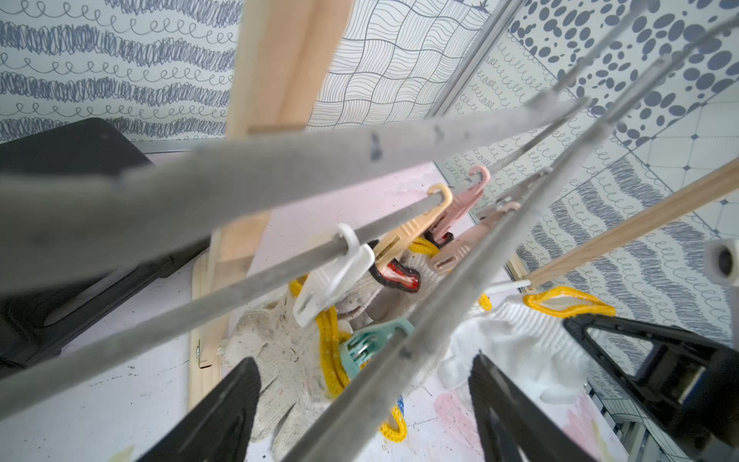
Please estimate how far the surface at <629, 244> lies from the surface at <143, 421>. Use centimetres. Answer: 71.0
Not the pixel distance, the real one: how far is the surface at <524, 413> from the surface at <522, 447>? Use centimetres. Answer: 0.8
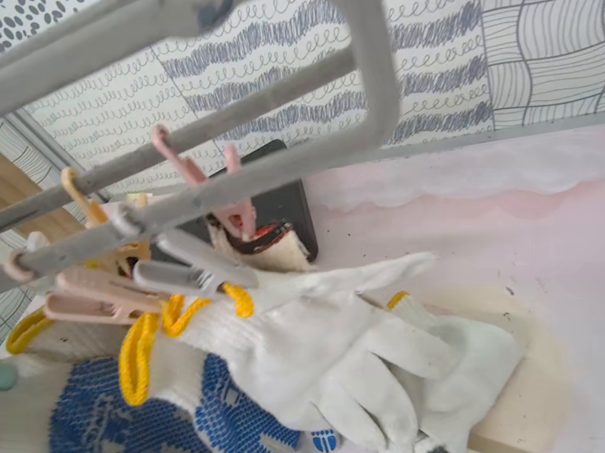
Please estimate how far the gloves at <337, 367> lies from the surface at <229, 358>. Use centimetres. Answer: 6.8
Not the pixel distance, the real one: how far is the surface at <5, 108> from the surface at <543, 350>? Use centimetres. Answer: 36.0
